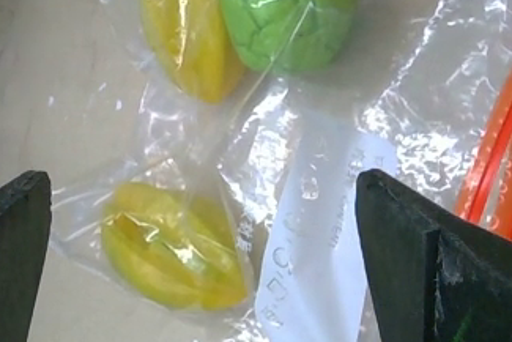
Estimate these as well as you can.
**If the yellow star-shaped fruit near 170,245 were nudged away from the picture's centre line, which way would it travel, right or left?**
left

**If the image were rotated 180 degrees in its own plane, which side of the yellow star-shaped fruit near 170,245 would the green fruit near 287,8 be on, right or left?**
left

